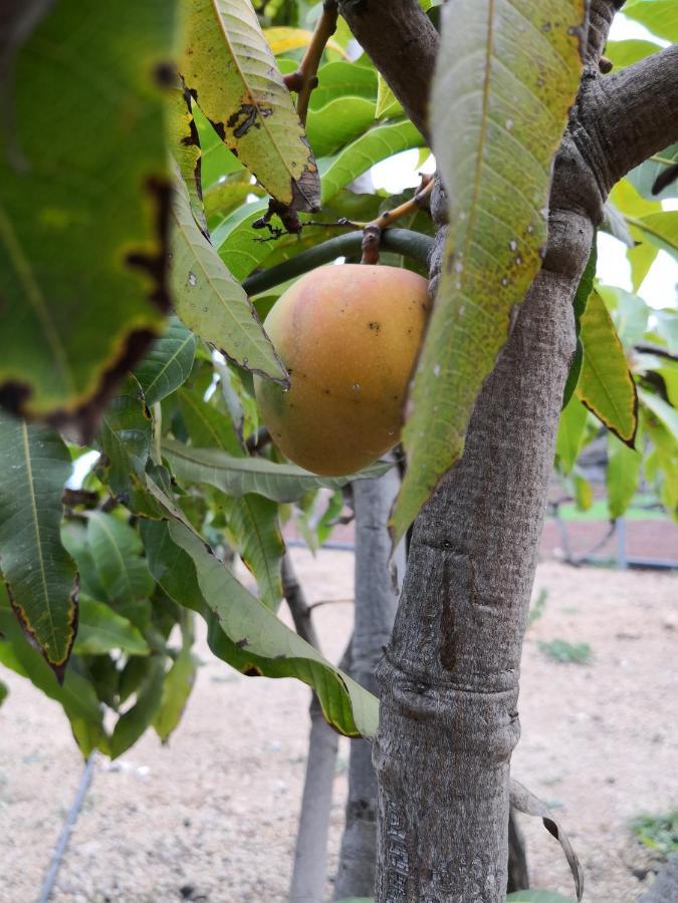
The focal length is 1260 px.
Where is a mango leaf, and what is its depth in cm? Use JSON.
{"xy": [250, 627], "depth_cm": 62.6}
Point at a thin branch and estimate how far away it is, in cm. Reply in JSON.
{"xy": [334, 251], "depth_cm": 65.9}
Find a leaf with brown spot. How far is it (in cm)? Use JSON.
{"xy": [607, 374], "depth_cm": 71.1}
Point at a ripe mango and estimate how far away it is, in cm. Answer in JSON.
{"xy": [344, 364], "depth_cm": 58.0}
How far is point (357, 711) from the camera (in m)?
0.62
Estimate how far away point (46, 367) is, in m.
0.33
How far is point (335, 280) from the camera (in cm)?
59.2
